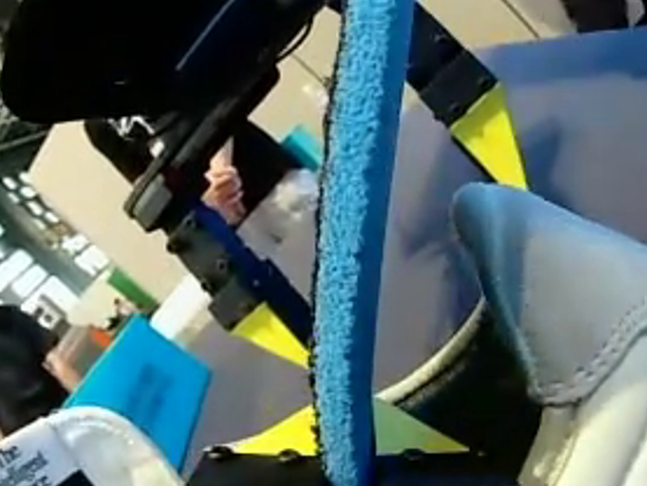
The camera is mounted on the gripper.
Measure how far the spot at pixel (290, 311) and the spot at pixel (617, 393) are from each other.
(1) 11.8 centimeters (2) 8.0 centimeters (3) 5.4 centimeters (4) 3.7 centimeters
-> (1)
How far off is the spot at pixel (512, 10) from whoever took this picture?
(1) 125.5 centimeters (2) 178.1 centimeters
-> (2)
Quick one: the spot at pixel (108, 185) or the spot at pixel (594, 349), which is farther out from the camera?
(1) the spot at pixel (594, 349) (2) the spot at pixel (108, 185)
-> (2)
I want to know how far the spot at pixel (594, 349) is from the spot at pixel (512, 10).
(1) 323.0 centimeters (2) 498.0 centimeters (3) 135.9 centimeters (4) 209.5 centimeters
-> (4)
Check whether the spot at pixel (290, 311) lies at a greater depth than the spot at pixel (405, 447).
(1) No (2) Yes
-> (2)
